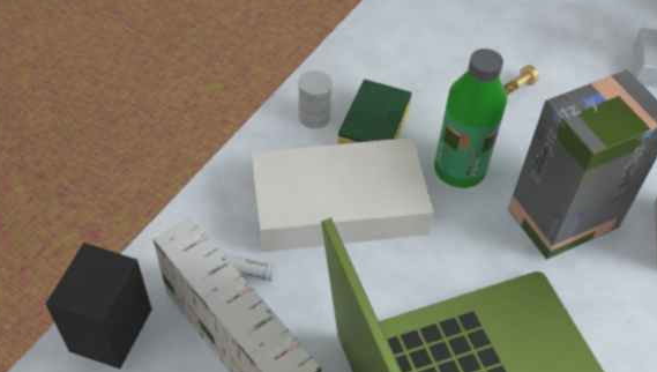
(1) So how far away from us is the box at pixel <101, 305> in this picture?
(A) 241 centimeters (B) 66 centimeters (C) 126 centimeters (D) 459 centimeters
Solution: B
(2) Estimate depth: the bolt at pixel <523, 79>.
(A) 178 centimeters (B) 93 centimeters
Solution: B
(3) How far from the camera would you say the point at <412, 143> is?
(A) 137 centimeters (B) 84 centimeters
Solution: B
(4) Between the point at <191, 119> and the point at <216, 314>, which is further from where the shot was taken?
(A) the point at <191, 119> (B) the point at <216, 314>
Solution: A
